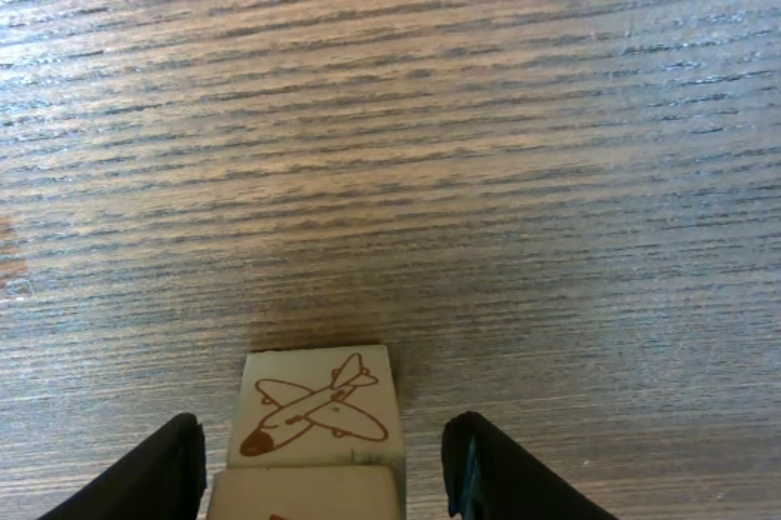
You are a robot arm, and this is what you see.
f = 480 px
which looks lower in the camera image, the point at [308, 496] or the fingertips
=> the point at [308, 496]
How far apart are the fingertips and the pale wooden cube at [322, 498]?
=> roughly 23 mm
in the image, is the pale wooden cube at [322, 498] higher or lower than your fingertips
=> lower
